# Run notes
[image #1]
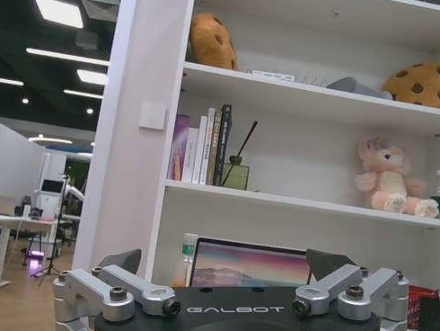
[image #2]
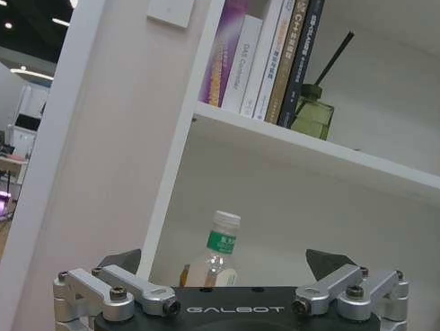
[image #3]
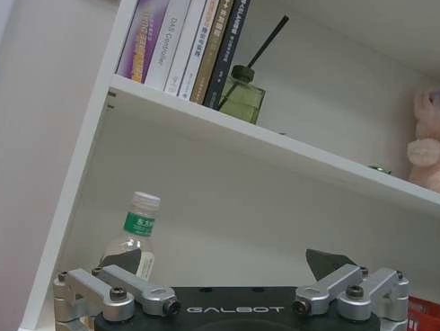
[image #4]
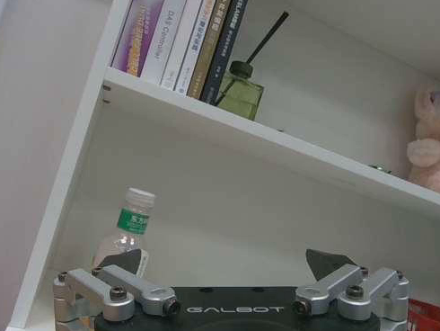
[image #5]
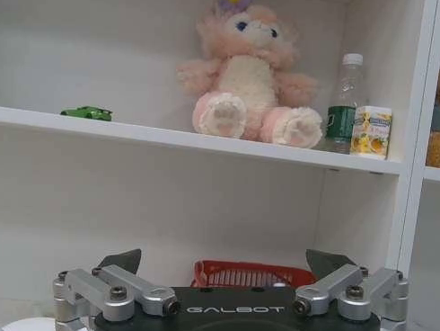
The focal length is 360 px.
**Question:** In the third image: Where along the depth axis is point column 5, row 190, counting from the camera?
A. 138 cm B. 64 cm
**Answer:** B

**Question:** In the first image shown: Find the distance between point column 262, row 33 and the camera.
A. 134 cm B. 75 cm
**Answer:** A

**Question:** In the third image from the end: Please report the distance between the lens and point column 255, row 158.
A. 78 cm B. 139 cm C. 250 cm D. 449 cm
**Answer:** A

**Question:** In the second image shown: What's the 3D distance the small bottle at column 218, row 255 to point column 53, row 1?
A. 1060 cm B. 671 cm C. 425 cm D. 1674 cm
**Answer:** B

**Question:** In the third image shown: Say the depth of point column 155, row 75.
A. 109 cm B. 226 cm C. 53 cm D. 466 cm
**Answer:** C

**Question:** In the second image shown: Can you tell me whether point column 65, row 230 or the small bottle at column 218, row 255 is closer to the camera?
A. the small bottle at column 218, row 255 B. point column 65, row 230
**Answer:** A

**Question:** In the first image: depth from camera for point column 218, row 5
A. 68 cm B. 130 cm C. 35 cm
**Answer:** B

